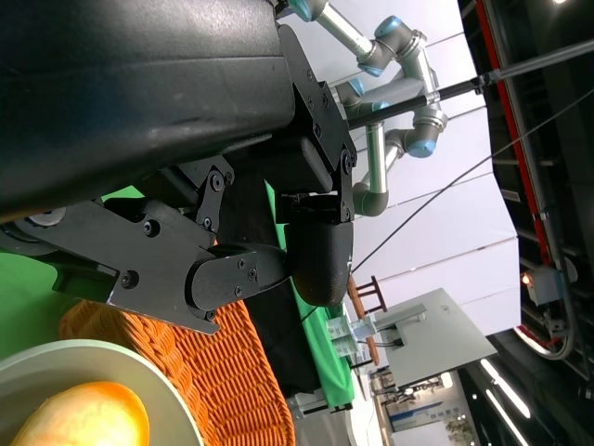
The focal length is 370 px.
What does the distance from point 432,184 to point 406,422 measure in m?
4.135

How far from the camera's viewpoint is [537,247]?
4412 mm

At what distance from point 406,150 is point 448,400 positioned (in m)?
4.471

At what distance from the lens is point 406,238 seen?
212.0 centimetres

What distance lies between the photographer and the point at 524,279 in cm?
410.4

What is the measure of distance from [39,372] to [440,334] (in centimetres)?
143.0

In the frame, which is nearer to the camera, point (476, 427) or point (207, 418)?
point (207, 418)

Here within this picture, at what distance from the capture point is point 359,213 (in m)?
1.641

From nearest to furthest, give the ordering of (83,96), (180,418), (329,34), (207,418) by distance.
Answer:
(83,96) < (180,418) < (207,418) < (329,34)

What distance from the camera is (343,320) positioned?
39.60 inches

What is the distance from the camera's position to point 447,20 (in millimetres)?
1813

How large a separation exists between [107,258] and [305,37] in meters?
1.973

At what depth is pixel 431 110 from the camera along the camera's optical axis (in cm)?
166.0

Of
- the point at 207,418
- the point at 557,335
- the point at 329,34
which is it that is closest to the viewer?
the point at 207,418

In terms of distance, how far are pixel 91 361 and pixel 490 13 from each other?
441.5 cm

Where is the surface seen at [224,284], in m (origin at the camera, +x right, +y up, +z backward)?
(-0.028, -0.021, -0.129)

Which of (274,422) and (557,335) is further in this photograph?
(557,335)

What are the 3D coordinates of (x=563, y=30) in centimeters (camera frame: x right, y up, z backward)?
(209.9, 155.8, -289.0)

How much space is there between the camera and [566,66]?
3092mm

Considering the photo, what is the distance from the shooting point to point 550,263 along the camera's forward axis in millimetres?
3996

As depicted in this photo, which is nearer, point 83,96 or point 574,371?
point 83,96

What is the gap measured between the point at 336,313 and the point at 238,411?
721 mm

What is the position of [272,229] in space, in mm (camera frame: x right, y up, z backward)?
(-77, -15, -916)
